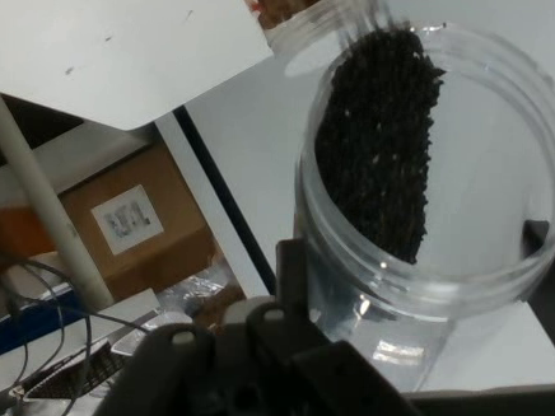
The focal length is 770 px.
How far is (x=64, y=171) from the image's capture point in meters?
1.269

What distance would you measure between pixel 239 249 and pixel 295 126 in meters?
0.206

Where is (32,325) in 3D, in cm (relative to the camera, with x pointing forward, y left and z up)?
(126.6, 39.2, -18.7)

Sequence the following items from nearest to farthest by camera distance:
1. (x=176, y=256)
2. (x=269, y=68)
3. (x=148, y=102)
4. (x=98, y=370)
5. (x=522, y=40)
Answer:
1. (x=148, y=102)
2. (x=522, y=40)
3. (x=269, y=68)
4. (x=176, y=256)
5. (x=98, y=370)

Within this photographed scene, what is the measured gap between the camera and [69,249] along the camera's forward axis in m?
1.186

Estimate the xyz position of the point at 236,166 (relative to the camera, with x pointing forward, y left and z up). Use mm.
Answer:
(1197, 64, 66)

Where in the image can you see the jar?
(442, 174)

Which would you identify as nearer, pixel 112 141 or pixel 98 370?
pixel 112 141

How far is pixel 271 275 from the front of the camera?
3.209ft

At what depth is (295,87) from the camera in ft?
3.820

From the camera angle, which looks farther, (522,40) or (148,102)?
(522,40)

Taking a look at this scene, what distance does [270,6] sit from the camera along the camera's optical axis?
1.261 feet

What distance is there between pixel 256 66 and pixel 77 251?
1.291 feet

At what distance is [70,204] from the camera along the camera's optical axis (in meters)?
1.421

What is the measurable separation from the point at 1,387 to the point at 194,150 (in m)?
0.364

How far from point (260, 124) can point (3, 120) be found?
1.305 feet

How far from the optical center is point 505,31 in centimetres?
107.8

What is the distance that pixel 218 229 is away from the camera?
3.883 ft
